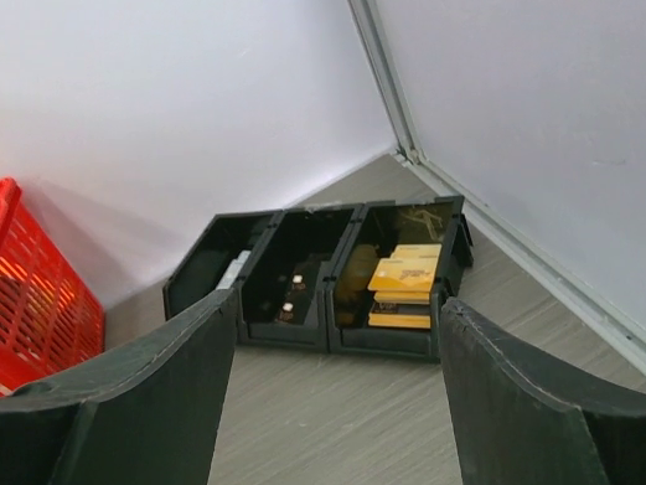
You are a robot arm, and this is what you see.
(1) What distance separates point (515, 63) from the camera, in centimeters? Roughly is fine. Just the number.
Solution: 43
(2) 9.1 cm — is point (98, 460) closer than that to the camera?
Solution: yes
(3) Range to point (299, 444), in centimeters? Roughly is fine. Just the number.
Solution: 47
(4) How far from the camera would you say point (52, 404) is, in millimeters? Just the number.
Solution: 63
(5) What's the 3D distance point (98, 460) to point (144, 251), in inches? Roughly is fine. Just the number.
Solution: 31
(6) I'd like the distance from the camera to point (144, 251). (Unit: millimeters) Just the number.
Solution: 800
